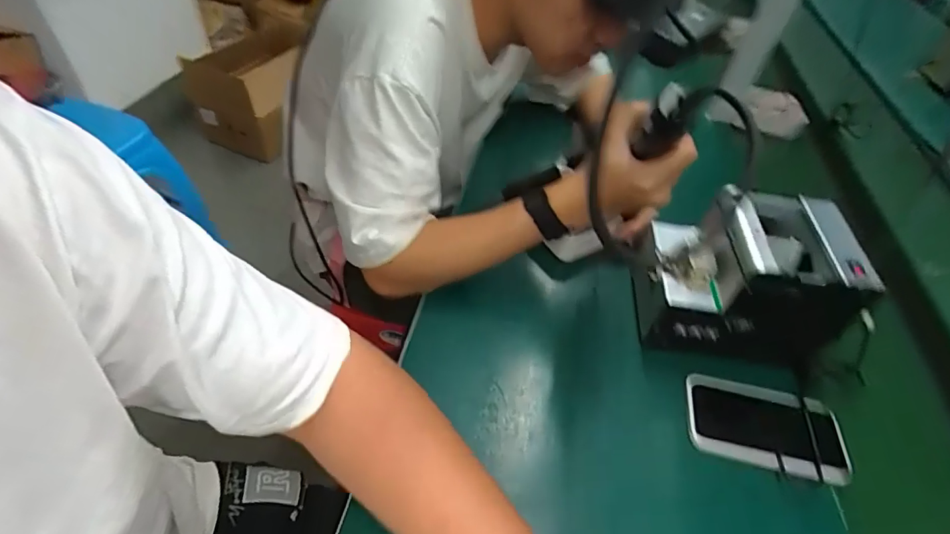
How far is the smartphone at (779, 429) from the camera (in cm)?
48.5
